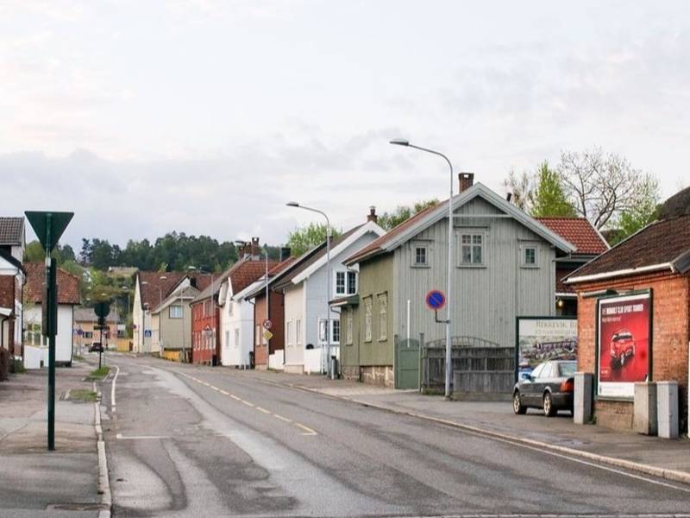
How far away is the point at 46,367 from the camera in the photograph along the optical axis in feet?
225

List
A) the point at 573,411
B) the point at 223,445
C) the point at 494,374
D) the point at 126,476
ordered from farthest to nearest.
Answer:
the point at 494,374
the point at 573,411
the point at 223,445
the point at 126,476

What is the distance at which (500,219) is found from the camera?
50156mm

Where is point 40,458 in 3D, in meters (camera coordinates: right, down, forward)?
(-4.39, 2.88, 18.42)

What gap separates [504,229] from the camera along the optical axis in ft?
165

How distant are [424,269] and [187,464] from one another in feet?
104

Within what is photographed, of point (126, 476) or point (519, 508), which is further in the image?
point (126, 476)

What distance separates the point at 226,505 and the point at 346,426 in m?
12.4

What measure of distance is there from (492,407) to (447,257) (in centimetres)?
1557

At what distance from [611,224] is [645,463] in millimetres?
59790

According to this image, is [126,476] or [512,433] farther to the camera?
[512,433]

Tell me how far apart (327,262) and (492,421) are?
30318mm

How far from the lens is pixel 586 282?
92.7 feet

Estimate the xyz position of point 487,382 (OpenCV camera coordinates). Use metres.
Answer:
(4.33, 3.76, 38.75)

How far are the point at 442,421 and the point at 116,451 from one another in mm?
9904

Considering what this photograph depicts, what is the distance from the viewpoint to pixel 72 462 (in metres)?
18.1

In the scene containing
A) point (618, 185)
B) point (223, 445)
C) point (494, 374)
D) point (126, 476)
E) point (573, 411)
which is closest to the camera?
point (126, 476)

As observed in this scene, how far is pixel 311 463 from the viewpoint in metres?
18.4

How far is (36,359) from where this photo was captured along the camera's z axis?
2726 inches

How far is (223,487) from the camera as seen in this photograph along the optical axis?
15.5m

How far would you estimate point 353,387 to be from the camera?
156 ft

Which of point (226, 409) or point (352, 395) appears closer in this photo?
point (226, 409)

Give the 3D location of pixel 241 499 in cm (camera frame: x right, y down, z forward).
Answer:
(-117, 270, 1435)
